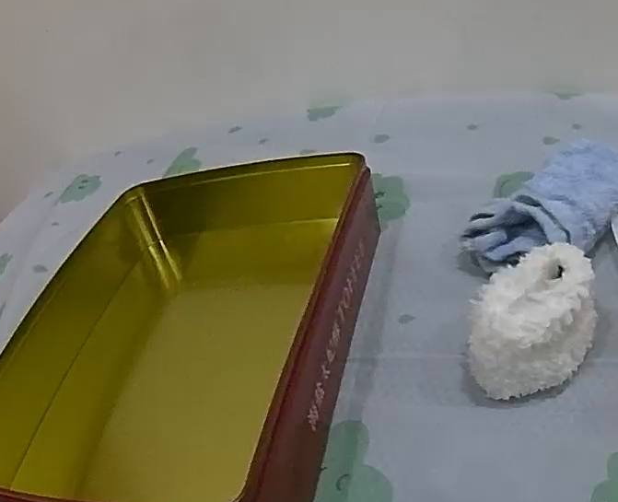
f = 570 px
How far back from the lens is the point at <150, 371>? 304 millimetres
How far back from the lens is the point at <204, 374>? 288 millimetres
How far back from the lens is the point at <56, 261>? 445 millimetres
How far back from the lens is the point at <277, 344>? 288 millimetres
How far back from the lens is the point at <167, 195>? 392 millimetres
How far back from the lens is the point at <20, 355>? 282 millimetres
